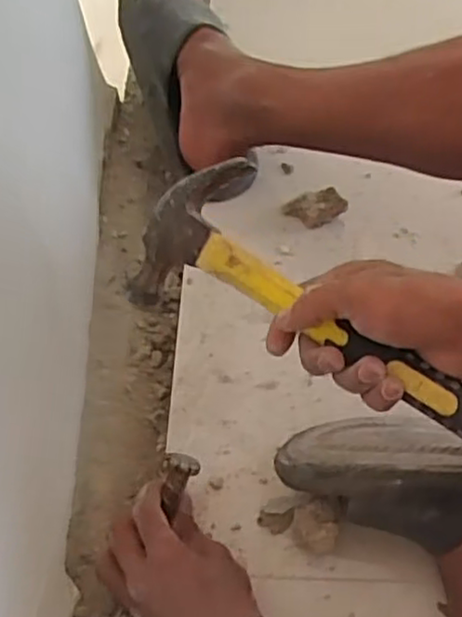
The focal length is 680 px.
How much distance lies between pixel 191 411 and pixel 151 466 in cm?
8.1

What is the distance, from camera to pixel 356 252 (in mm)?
714

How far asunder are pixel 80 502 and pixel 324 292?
1.062ft

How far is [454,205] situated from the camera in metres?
0.731

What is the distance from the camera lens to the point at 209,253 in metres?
0.483

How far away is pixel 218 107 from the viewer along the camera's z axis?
0.681m

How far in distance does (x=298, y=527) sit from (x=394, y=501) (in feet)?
0.295

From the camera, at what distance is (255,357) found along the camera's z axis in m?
0.642

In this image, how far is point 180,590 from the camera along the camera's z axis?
18.03 inches

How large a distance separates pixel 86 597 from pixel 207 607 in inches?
6.20

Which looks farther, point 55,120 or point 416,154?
point 55,120

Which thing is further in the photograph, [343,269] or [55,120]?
[55,120]

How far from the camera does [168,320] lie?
0.729 m

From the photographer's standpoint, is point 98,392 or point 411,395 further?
point 98,392

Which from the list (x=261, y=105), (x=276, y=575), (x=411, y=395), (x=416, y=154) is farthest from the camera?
(x=261, y=105)

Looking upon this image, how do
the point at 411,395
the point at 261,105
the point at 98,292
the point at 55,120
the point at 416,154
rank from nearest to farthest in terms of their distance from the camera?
1. the point at 411,395
2. the point at 416,154
3. the point at 261,105
4. the point at 98,292
5. the point at 55,120

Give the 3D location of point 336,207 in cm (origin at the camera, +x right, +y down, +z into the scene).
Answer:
(10.9, -10.4, 71.1)

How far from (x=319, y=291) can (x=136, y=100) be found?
0.543 meters

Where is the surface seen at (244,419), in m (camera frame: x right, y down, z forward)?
(0.012, 0.099, 0.607)

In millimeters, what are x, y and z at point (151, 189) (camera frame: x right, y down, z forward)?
(-93, -139, 828)

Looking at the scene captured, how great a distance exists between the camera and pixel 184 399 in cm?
61.2

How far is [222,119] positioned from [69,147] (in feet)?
0.691

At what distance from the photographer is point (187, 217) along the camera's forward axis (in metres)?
0.494
